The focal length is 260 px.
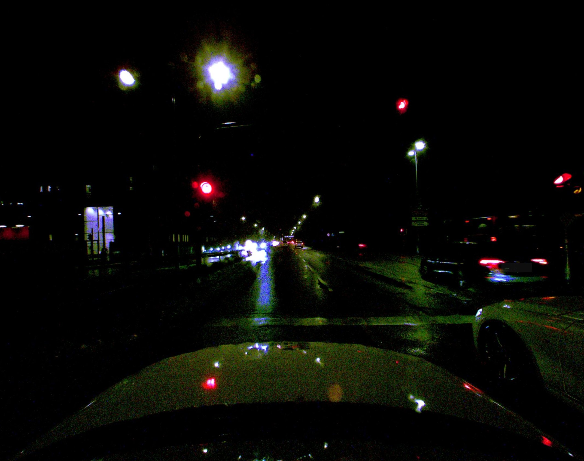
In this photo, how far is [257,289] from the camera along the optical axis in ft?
28.5

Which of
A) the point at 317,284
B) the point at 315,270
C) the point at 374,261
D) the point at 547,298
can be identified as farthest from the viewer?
the point at 374,261

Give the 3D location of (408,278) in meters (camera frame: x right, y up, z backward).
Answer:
(4.63, -1.90, -10.63)

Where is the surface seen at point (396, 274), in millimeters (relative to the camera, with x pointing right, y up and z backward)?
(4605, -1943, -11773)

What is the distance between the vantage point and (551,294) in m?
2.98

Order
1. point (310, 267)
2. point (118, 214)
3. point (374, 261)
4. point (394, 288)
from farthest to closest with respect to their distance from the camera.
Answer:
point (118, 214)
point (374, 261)
point (310, 267)
point (394, 288)

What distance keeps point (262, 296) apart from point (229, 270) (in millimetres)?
4958

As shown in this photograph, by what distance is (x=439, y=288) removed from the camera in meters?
8.19

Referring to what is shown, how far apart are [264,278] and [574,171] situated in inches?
2786

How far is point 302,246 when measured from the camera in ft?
202

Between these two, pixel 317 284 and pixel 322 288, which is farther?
pixel 317 284

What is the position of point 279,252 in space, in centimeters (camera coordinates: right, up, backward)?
(-211, -346, -4216)

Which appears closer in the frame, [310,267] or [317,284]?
[317,284]

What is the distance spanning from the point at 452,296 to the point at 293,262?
40.5ft

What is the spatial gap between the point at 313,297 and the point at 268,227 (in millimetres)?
35467

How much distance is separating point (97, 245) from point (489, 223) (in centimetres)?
4231

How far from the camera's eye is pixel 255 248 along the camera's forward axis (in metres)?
49.8

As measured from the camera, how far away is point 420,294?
747 cm

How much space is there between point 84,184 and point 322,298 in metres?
49.7

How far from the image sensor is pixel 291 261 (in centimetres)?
2028

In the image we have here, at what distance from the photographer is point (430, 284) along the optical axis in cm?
904

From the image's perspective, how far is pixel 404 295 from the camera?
736cm

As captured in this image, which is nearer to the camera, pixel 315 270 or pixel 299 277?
pixel 299 277
